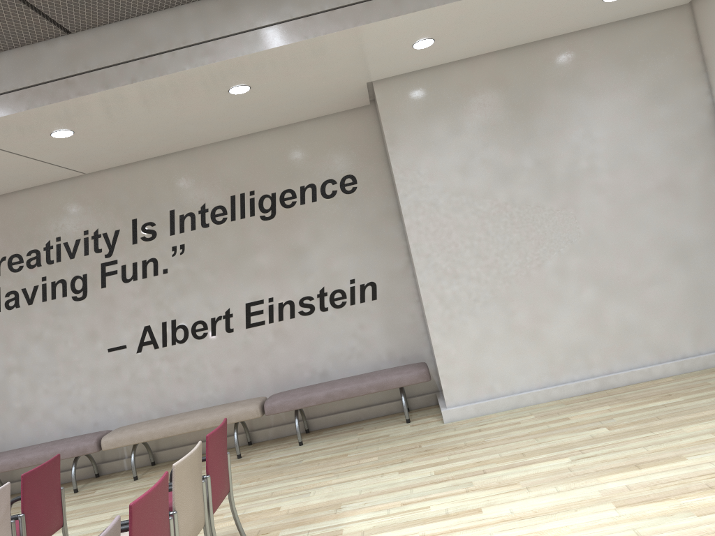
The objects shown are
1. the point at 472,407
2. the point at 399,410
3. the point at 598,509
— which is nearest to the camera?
the point at 598,509

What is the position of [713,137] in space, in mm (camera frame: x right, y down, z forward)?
(3478, -1279, 6054)

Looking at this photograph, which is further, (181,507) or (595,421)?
(595,421)

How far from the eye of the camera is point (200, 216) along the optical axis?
7246 mm

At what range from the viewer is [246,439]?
718 centimetres

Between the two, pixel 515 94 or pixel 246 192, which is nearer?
pixel 515 94

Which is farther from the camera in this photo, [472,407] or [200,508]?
[472,407]

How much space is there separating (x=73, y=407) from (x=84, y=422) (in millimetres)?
215

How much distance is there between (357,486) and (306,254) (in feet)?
9.82

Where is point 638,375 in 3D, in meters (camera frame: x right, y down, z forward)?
(2.75, 1.04, 6.06)

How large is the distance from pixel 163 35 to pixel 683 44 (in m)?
4.87

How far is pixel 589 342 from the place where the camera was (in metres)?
6.15

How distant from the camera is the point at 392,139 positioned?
246 inches

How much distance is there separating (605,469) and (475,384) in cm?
210

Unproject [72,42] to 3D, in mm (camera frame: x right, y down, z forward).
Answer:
(-2239, -1776, 4872)

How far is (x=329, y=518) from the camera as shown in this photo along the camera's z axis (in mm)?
4426

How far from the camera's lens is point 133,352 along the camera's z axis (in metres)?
7.32

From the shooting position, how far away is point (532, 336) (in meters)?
6.18

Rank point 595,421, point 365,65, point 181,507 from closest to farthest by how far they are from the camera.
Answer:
point 181,507 → point 595,421 → point 365,65

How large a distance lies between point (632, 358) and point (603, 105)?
2.52 metres

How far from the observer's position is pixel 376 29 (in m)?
4.87

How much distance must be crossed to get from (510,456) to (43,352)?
5.57 meters

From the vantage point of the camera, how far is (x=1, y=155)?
19.3 feet
